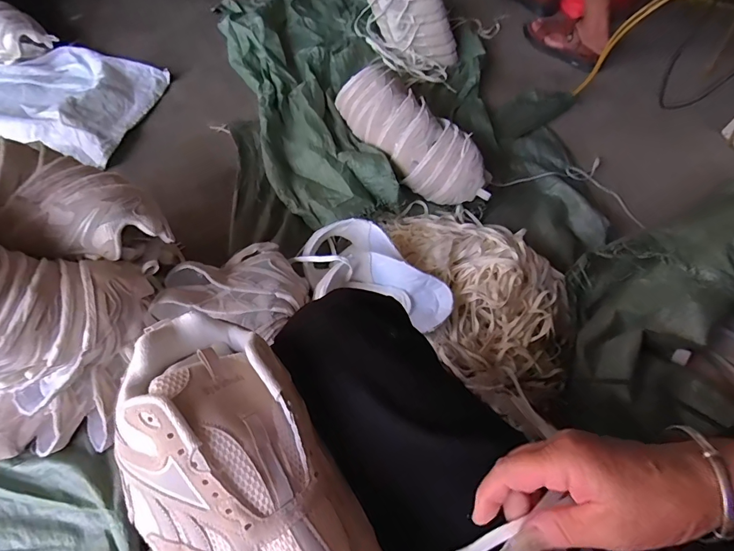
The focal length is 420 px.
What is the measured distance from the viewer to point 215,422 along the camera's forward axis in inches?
10.42

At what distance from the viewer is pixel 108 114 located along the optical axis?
1026 millimetres

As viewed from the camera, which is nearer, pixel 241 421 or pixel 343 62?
pixel 241 421

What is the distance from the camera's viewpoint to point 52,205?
55.4 centimetres

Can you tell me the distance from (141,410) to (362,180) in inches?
28.62

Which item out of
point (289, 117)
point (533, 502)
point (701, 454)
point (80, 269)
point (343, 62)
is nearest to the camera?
point (701, 454)

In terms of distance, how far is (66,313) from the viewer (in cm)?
51.4

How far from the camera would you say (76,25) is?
123.9 cm

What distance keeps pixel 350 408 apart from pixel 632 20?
1.317 meters

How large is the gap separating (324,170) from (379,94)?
0.690 feet

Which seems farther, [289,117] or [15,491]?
[289,117]

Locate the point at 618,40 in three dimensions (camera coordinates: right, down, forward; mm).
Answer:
(704, -658, 1184)

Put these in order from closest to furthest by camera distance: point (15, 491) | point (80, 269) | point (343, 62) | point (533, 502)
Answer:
point (533, 502) < point (80, 269) < point (15, 491) < point (343, 62)

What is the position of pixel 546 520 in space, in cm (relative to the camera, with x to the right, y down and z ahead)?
(11.0, 15.0, 25.7)

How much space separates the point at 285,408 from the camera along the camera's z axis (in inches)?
11.28

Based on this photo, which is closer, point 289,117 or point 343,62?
point 289,117

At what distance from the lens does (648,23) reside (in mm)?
1084

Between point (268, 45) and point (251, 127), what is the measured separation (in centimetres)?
30.0

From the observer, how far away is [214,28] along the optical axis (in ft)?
4.175

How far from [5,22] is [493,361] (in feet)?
4.524

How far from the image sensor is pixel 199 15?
1306 mm

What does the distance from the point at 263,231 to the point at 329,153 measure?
0.718 feet

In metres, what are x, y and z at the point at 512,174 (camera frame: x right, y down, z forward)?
(0.372, -0.258, 1.076)
